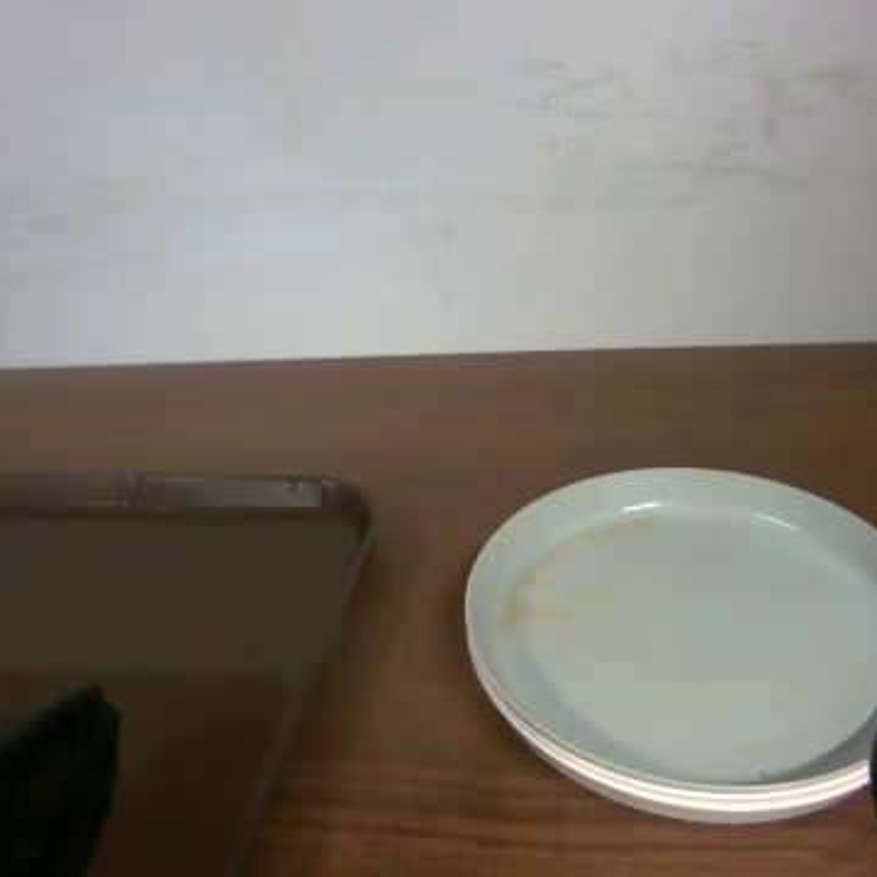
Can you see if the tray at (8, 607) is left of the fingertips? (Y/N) Y
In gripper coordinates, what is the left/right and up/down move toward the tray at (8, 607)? 23.9 cm to the left, 16.6 cm down
